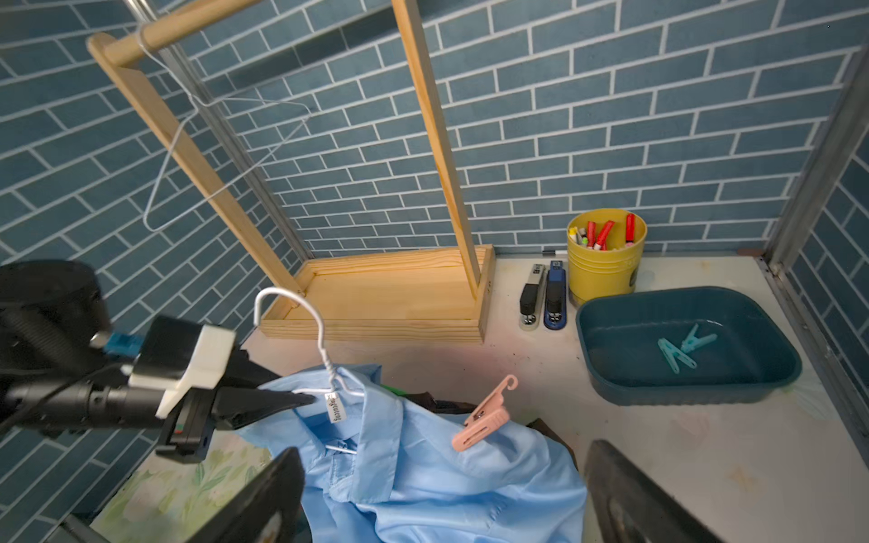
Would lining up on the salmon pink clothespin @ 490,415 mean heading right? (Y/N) Y.
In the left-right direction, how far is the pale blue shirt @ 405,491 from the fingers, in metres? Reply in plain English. For the fingers to line up with the pale blue shirt @ 405,491, the hand should shift 0.033 m to the left.
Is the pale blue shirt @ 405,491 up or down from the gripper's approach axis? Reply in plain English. In the gripper frame, pointing straight at the pale blue shirt @ 405,491 requires the gripper to move down.
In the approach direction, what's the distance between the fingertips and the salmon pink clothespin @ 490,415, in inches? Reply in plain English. The along-axis distance from the fingertips to the salmon pink clothespin @ 490,415 works out to 4.8 in.
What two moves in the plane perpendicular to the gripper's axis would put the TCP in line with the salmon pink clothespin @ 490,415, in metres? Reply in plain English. The alignment correction needed for the salmon pink clothespin @ 490,415 in the gripper frame is 0.042 m to the right and 0.122 m down.
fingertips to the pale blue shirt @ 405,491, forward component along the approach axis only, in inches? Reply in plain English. Projected onto the approach axis, the distance from the fingertips to the pale blue shirt @ 405,491 comes to 4.4 in.
